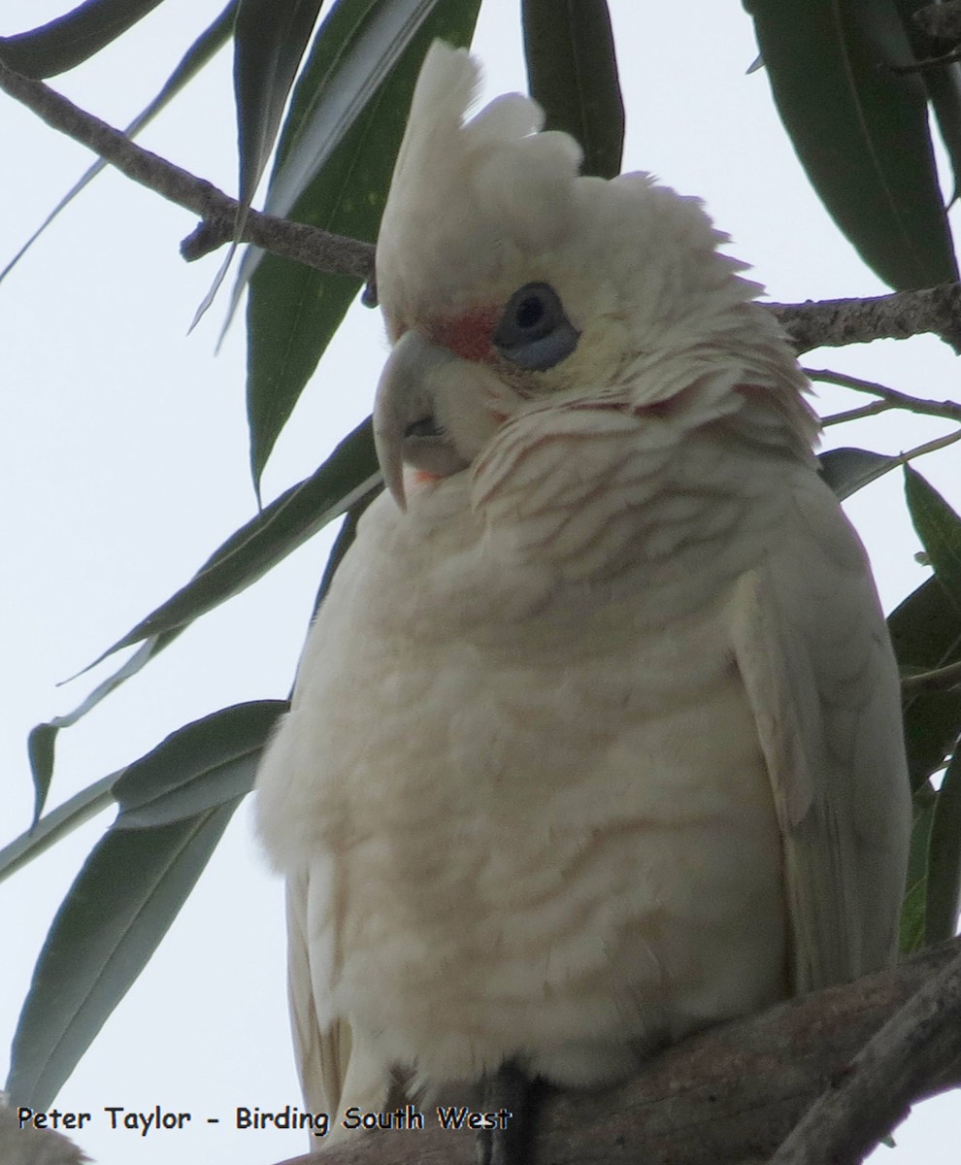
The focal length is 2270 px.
What is the depth value of the spot at (435, 765)? (Unit: cm) Leave out the unit.

55.1

What is the depth value of the narrow leaf at (269, 537)? (Unit: cm) Leave out the unit.

64.8

What is the depth value of the spot at (522, 740)? (Unit: cm) Leave out the unit.

54.5

What is the depth value of the green leaf at (104, 945)? (Unit: cm) Leave out the unit.

65.0

What is the depth value of the white cockatoo? (Unit: cm) Leave out the unit.

55.0

What is the depth value of the spot at (846, 711)? (Unit: cm) Leave out the unit.

56.5

Guess how far the spot at (415, 766) is from the lens. (Unit: cm) Leave out the unit.

55.3

